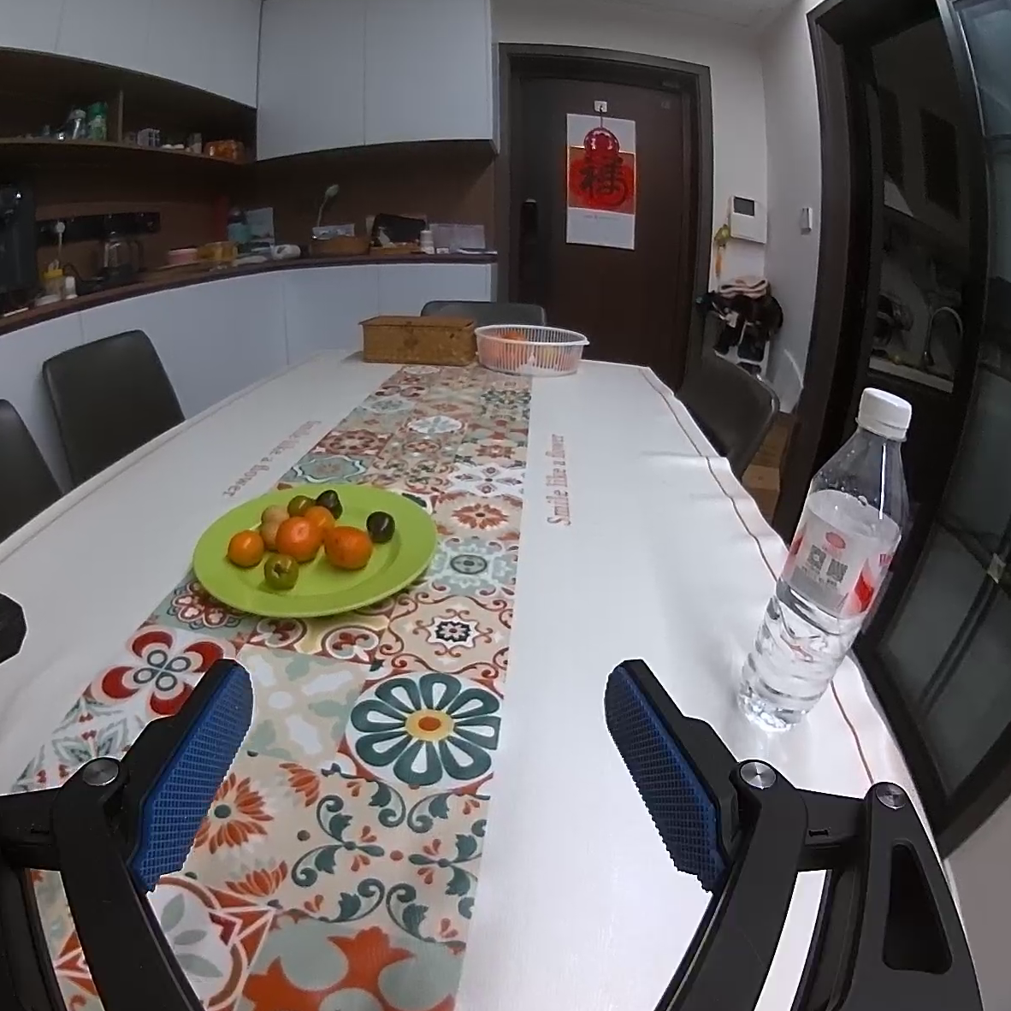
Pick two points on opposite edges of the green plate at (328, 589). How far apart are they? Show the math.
Physical span ≈ 21.3 cm
Edge pixels: (194, 569), (436, 533)
Span in pixels = sqrt((436 - 194)^2 + (569 - 533)^2) = 245 px
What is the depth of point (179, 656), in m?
0.347
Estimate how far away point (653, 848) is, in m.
0.217
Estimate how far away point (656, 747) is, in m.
0.086
